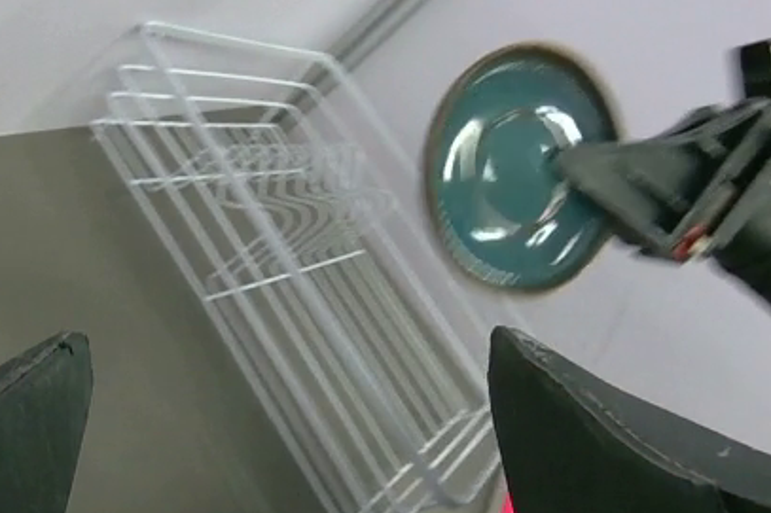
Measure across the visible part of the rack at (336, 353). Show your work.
Actual size ≈ 48.4 cm
Edge pixels: (177, 27), (469, 501)
Size in the image = √((469 - 177)² + (501 - 27)²) = 557 px
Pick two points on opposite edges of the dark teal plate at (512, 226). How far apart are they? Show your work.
Actual size ≈ 13.4 cm
Edge pixels: (506, 289), (533, 44)
Size in the image = √((533 - 506)² + (289 - 44)²) = 246 px
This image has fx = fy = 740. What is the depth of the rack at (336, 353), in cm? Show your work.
Depth = focal length · actual size / size in the image = 740 · 48.4 / 557 = 64.3 cm
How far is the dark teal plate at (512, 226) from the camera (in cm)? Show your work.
Depth = focal length · actual size / size in the image = 740 · 13.4 / 246 = 40.3 cm
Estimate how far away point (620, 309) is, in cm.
80.3
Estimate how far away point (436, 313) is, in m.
0.866
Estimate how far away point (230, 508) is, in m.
0.482
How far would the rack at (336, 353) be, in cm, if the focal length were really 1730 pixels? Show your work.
Depth = focal length · actual size / size in the image = 1730 · 48.4 / 557 = 150.3 cm
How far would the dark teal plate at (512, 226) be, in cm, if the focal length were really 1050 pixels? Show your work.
Depth = focal length · actual size / size in the image = 1050 · 13.4 / 246 = 57.2 cm
